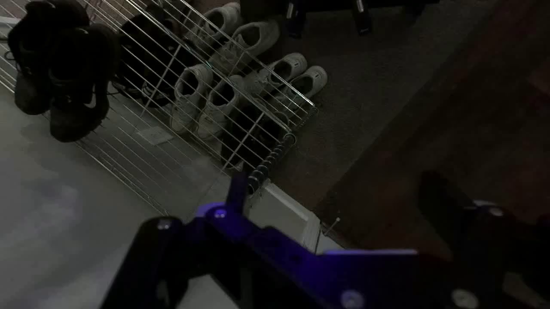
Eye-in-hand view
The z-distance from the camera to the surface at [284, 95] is 114.2 centimetres.
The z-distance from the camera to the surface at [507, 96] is 109.0 centimetres.
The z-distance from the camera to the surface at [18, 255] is 58.6 centimetres.
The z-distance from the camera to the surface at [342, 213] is 136.3 centimetres.
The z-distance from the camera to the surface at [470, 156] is 117.1 centimetres.
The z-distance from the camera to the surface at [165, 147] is 114.5 centimetres.
